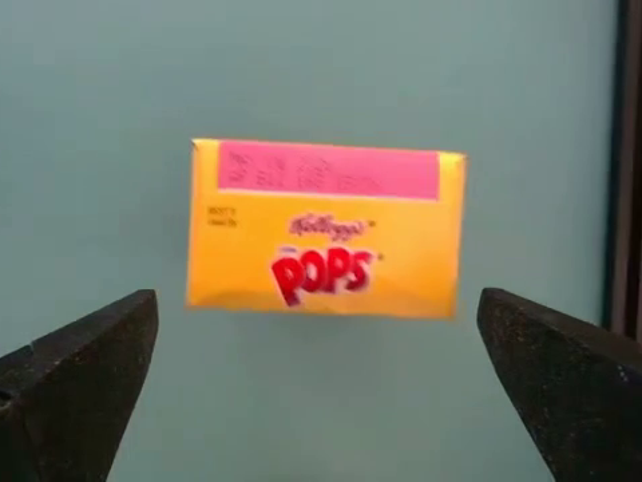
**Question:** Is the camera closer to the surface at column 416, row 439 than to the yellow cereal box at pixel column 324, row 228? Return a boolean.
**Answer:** False

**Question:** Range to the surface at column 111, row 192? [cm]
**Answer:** 24.0 centimeters

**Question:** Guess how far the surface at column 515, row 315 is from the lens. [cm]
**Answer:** 10.4 centimeters

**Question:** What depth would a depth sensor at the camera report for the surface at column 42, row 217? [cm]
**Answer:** 23.7 centimeters

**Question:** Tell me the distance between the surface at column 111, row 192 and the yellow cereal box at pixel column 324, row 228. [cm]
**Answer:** 17.5 centimeters

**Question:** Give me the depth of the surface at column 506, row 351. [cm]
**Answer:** 10.7 centimeters

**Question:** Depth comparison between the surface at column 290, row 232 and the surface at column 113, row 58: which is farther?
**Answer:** The surface at column 113, row 58

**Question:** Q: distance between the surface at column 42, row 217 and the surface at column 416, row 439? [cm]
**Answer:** 25.0 centimeters

